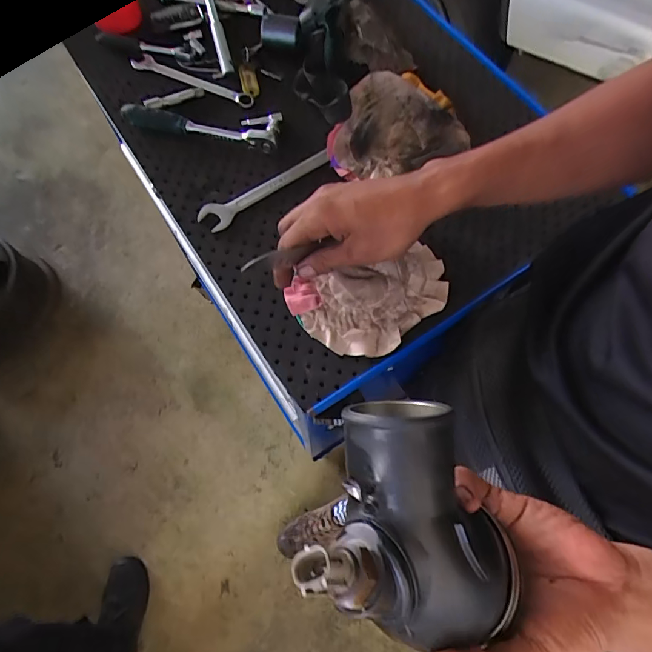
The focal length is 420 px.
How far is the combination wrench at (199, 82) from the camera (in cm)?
55.2
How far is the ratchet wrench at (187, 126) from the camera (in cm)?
51.0
